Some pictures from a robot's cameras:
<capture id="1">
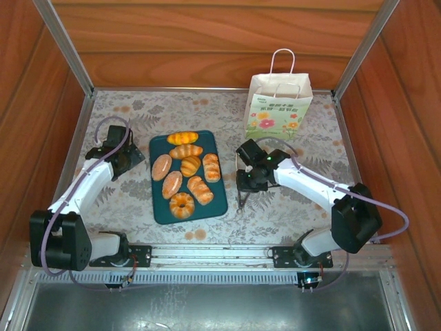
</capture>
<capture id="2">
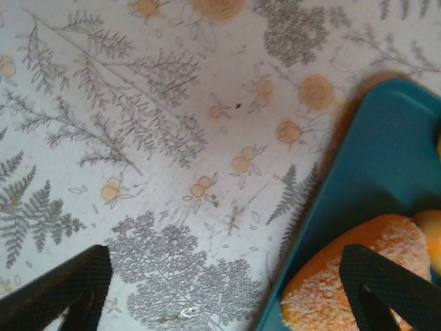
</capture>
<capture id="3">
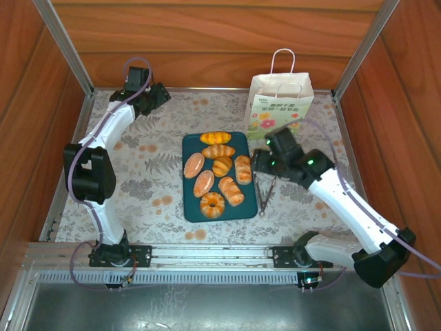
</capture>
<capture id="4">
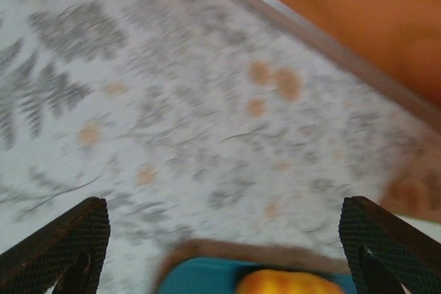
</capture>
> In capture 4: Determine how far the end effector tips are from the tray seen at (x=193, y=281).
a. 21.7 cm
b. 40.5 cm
a.
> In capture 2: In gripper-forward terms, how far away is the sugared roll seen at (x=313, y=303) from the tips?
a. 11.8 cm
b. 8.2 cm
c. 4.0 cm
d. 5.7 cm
c.
